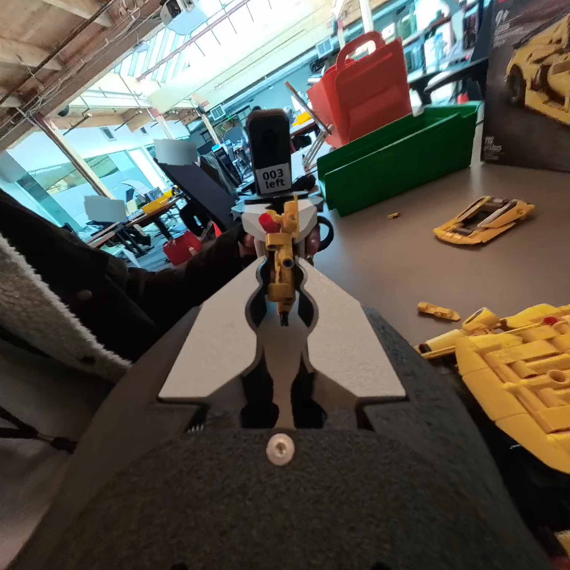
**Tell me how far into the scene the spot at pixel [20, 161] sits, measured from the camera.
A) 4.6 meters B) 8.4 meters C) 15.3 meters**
A)

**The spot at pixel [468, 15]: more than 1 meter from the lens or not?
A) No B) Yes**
B)

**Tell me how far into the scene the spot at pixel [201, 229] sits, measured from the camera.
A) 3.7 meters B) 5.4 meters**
A)

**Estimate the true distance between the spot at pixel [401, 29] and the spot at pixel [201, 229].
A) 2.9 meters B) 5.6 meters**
B)

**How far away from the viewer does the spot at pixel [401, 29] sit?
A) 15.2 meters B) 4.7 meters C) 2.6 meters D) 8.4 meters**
B)

